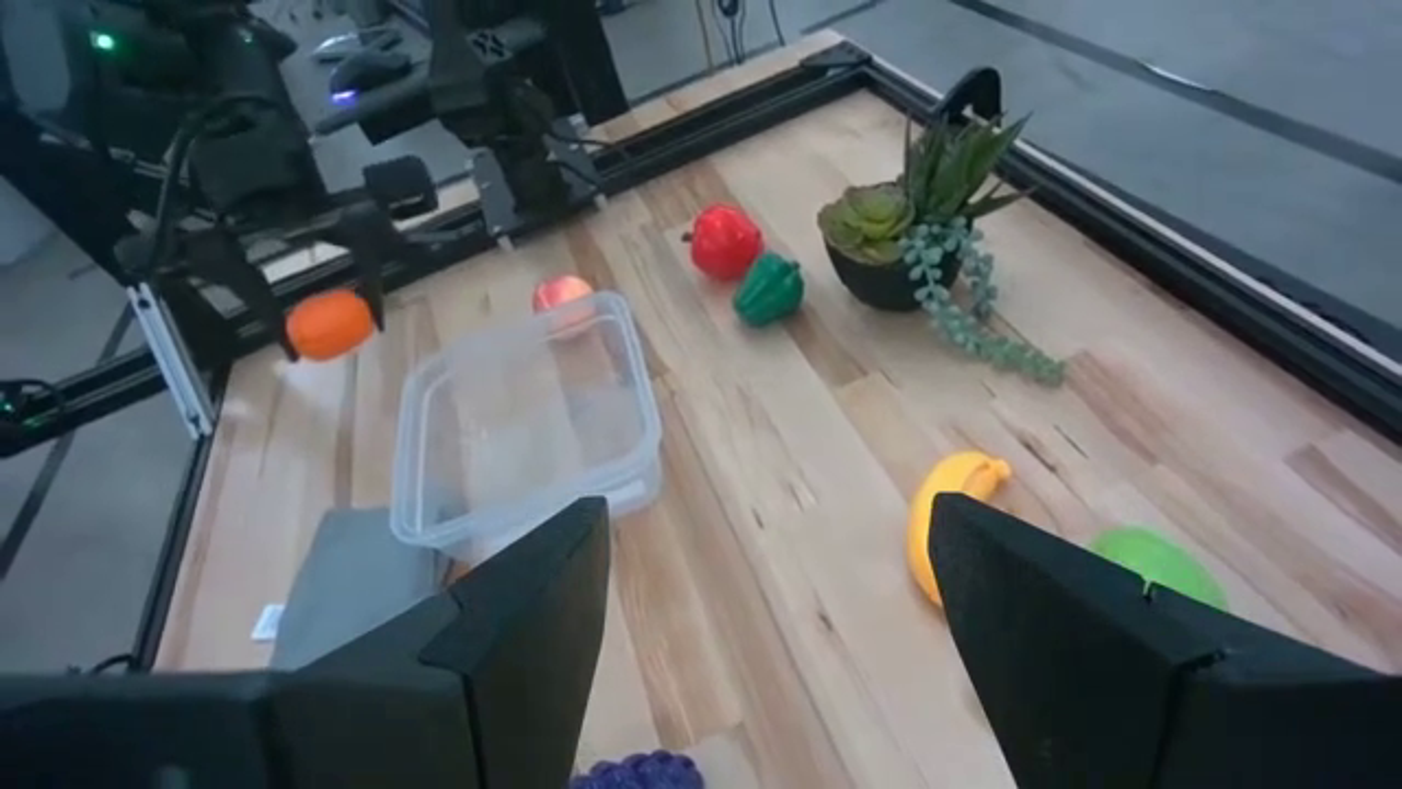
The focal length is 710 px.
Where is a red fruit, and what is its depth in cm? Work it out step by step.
Pixel: (728, 239)
Endpoints: (698, 267), (748, 217)
Size in the image = √((748 - 698)² + (267 - 217)²) = 71 px
Real size ≈ 5.6 cm
Depth = focal length × real size / size in the image = 710 × 5.6 / 71 = 56.0 cm
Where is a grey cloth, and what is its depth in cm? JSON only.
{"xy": [366, 573], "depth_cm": 45.4}
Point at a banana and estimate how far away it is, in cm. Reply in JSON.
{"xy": [971, 472], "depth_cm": 38.1}
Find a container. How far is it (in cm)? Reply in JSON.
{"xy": [529, 408], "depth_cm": 55.3}
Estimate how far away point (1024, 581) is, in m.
0.079
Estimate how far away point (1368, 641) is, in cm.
30.6
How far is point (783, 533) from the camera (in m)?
0.419
